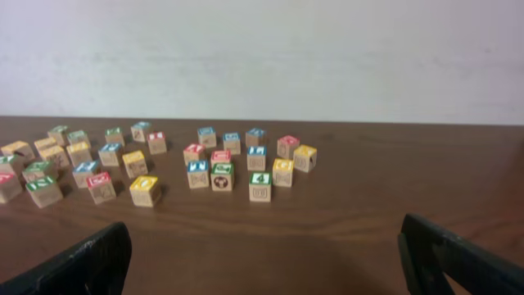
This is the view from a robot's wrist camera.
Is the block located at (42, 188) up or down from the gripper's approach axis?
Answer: down
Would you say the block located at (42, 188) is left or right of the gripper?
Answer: left
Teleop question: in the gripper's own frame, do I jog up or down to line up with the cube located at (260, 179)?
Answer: down
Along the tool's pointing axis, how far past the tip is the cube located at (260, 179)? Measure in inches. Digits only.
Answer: 9.9
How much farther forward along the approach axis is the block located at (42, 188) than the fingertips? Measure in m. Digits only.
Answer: 0.232
